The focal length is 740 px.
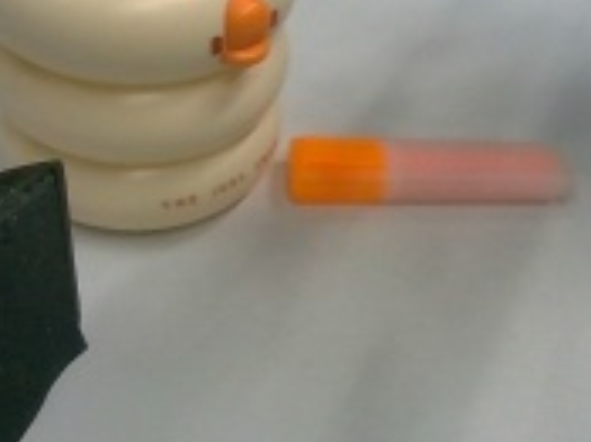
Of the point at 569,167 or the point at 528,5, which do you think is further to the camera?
the point at 528,5

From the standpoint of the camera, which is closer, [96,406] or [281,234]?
[96,406]

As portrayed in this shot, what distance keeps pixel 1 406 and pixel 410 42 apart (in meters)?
0.321

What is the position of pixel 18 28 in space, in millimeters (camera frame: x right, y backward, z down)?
(-76, -204, -53)

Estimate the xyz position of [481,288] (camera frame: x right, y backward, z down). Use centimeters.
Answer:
(6.8, -26.5, 2.4)

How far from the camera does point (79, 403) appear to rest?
0.731ft

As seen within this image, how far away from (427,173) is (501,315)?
61 millimetres

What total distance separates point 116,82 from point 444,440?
0.144m

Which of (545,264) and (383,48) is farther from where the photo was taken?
(383,48)

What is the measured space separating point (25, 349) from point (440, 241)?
217 mm

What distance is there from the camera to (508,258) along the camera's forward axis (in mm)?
276

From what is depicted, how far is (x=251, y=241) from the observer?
26.9 cm

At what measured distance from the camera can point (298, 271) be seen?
10.33 inches

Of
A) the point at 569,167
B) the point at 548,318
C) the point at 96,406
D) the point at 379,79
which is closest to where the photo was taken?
the point at 96,406

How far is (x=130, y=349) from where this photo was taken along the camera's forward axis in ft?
0.773

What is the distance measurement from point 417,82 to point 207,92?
14.8cm

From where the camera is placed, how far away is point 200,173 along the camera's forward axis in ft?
0.809

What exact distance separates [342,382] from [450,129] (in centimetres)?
13.8

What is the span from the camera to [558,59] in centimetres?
37.0

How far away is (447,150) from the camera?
0.952ft

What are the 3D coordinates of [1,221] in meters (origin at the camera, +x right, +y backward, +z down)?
(-0.029, -0.074, 0.000)

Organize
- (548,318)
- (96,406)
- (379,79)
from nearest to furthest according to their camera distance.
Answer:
(96,406)
(548,318)
(379,79)

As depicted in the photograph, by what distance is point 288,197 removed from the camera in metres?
0.285
